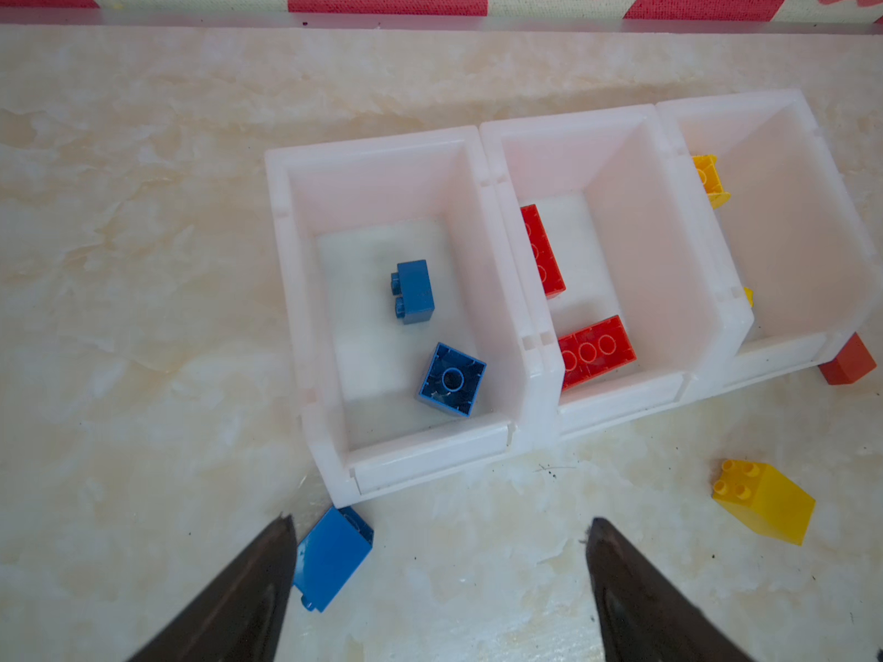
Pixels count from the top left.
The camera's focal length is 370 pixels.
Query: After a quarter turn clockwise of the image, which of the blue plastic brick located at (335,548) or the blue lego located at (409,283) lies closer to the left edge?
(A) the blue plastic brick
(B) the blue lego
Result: (A)
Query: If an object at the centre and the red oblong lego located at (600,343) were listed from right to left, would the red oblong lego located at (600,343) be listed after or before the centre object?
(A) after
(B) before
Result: (B)
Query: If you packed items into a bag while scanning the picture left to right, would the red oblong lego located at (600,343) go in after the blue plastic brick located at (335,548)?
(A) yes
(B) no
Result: (A)
